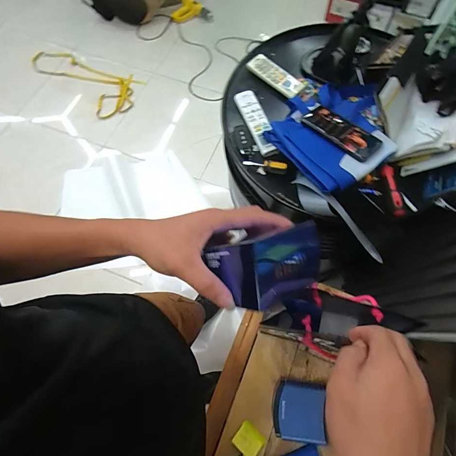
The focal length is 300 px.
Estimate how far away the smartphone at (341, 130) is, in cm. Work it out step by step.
Opposite edges: (307, 113), (373, 154)
Physical size parallel to the image plane ≈ 16.5 cm
Size in the image = √((373 - 307)² + (154 - 113)²) = 78 px
Distance from the camera = focal length × physical size / size in the image = 300 × 16.5 / 78 = 63.5 cm
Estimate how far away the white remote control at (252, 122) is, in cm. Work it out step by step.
Opposite edges: (239, 92), (271, 153)
Physical size parallel to the image plane ≈ 15.8 cm
Size in the image = √((271 - 239)² + (153 - 92)²) = 69 px
Distance from the camera = focal length × physical size / size in the image = 300 × 15.8 / 69 = 68.7 cm
